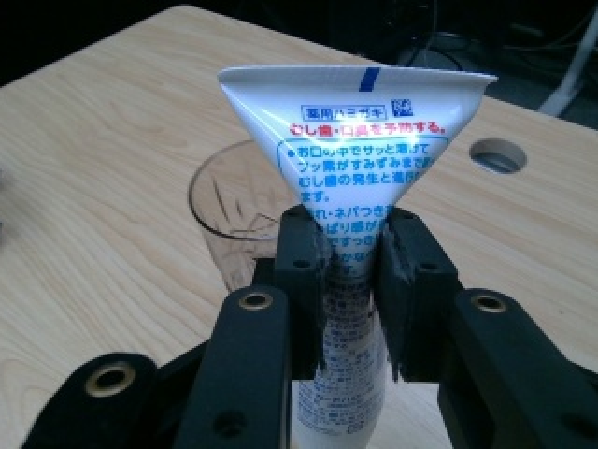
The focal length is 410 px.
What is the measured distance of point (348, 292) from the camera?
10.1 centimetres

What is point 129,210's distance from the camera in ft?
1.165

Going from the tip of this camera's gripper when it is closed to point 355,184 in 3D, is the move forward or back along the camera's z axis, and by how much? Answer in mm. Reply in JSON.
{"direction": "back", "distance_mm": 19}

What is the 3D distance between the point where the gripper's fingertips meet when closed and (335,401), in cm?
4.3

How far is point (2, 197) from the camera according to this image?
383 mm

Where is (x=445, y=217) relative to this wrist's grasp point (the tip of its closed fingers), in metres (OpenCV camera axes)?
(0.104, -0.014, 0.207)

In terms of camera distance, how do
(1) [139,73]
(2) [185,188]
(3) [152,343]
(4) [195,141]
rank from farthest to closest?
(1) [139,73] → (4) [195,141] → (2) [185,188] → (3) [152,343]

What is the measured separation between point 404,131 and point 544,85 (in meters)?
1.747

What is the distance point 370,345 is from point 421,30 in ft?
6.386

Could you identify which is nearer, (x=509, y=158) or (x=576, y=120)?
(x=509, y=158)

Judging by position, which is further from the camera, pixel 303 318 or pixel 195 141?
pixel 195 141

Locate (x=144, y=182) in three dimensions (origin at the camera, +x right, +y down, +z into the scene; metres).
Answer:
(-0.141, -0.039, 0.378)

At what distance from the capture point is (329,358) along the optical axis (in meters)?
0.111

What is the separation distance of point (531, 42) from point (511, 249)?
5.932 feet

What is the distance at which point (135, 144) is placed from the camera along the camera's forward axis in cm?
41.6

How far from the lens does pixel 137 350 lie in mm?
269

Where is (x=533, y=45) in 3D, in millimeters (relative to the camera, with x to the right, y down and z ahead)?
(991, -754, 1671)

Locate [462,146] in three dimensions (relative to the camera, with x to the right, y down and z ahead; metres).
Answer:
(0.152, -0.072, 0.372)

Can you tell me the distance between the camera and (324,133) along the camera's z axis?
0.090 metres

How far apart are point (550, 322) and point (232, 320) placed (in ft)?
0.850

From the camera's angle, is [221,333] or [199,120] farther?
[199,120]

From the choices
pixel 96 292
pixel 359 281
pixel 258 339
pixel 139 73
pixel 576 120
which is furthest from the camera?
pixel 576 120

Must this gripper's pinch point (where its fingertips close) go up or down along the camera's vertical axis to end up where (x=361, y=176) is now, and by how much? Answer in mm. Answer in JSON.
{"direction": "up", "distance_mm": 19}

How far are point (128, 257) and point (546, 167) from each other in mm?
359

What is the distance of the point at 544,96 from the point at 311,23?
0.894 m

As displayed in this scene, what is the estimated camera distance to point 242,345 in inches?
2.45

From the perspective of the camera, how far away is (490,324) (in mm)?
66
